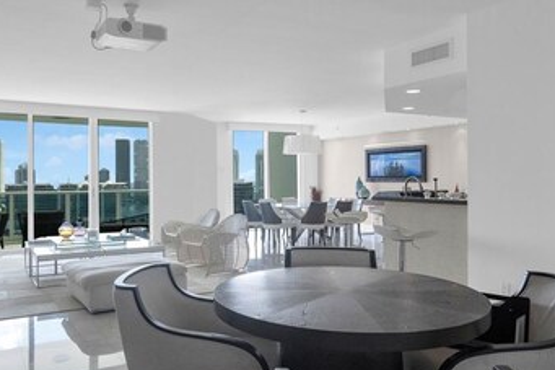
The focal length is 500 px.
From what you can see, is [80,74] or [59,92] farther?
[59,92]

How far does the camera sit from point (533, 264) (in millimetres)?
3461

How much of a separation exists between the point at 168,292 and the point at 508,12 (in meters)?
3.06

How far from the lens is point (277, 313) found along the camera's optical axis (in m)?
1.83

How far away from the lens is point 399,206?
5.66 metres

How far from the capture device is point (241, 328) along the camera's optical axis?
70.3 inches

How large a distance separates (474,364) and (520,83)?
8.11ft

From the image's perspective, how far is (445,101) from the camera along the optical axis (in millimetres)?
5663

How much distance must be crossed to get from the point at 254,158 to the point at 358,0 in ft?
26.9

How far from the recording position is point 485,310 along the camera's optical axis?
6.38 ft

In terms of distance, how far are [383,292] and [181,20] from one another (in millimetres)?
2854

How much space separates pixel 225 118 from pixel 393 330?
9.05 meters

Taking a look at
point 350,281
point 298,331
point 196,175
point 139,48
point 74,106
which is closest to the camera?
point 298,331

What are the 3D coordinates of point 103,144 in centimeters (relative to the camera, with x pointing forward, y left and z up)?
(909, 325, 75)

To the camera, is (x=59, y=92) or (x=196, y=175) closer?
(x=59, y=92)

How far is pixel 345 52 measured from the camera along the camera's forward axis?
5.22 meters

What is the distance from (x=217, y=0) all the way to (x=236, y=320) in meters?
2.56

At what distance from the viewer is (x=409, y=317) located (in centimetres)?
182

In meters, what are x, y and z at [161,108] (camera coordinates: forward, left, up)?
(9.03, 2.13, 1.40)

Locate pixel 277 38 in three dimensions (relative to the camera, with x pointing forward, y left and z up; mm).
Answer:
(4621, 9, 1353)

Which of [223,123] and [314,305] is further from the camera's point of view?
[223,123]

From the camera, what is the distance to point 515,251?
3567mm

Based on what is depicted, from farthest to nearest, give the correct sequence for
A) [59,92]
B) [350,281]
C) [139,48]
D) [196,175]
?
[196,175], [59,92], [139,48], [350,281]
